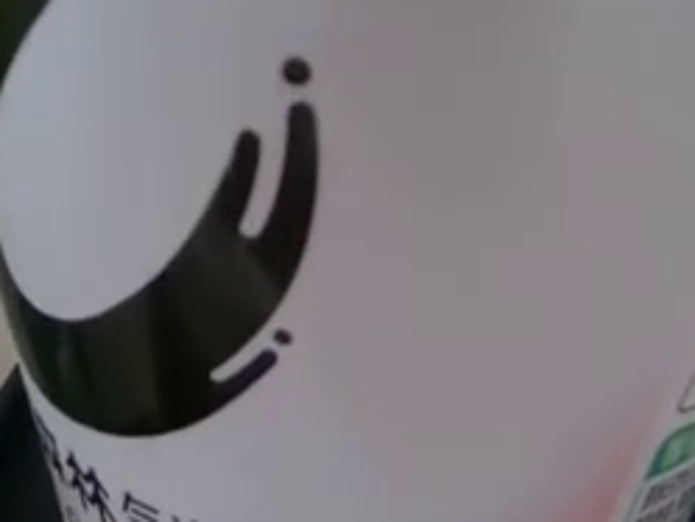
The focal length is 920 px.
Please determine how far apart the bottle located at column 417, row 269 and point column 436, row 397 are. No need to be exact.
1 centimetre
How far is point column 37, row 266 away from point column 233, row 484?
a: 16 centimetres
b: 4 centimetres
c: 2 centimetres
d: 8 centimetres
c: 2 centimetres
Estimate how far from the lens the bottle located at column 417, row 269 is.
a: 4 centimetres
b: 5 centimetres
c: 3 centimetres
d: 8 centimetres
b: 5 centimetres
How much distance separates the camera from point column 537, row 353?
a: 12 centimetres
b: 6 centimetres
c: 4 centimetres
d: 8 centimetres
b: 6 centimetres
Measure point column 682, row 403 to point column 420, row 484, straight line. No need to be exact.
2 centimetres
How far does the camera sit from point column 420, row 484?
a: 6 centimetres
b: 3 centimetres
a: 6 centimetres
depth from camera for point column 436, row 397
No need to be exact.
6 centimetres
